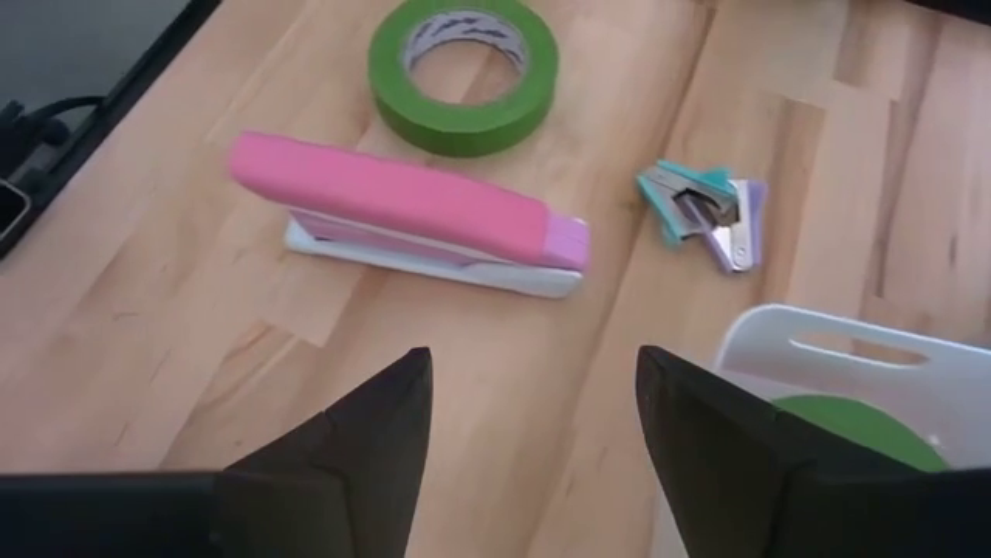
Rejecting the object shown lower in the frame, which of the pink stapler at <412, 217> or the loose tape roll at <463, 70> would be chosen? the loose tape roll
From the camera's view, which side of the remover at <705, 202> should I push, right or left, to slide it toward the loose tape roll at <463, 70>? right
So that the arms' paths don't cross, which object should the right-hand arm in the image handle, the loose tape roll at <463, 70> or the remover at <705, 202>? the remover
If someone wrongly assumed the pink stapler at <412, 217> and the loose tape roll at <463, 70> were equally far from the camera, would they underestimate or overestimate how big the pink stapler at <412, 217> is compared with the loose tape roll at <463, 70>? overestimate
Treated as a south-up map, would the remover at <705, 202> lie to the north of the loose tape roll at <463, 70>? yes
